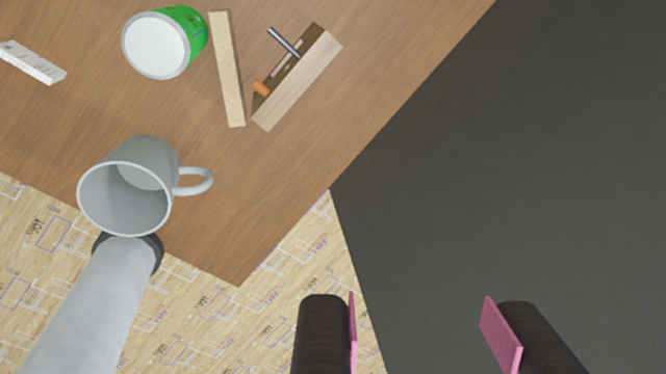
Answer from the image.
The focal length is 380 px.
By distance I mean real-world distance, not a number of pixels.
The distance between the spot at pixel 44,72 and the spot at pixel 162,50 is 0.183 m.
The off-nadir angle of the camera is 29 degrees.
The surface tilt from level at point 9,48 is 89 degrees.
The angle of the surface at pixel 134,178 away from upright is 89 degrees.
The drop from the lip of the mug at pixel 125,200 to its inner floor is 0.095 m.
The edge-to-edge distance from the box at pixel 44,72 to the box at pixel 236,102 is 0.171 m.
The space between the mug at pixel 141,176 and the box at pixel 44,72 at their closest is 0.087 m.
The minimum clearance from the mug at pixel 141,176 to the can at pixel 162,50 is 0.101 m.
